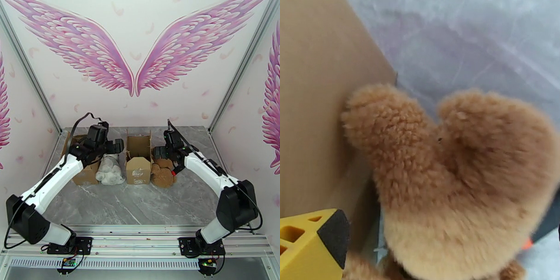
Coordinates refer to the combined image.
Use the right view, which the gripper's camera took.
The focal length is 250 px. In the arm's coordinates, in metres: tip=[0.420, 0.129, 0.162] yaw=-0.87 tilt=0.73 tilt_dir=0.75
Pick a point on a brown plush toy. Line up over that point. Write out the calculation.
Brown plush toy: pixel (464, 182)
Where the gripper would land: (460, 211)
Error right in the image ~ 0.003 m
Error up in the image ~ 0.016 m
Image right, in the arm's axes = (cos(yaw), sin(yaw)) = (cos(-0.87), sin(-0.87)) = (0.645, -0.764)
Image up, in the arm's axes = (-sin(yaw), cos(yaw)) = (0.764, 0.645)
Move = error right * image right + error up * image up = 0.003 * (0.645, -0.764) + 0.016 * (0.764, 0.645) = (0.014, 0.008) m
Goal = tip + move = (0.420, 0.129) + (0.014, 0.008) = (0.434, 0.137) m
Length of the move = sqrt(0.014**2 + 0.008**2) = 0.016 m
Already lined up (within 0.02 m)? 0.016 < 0.02, so yes
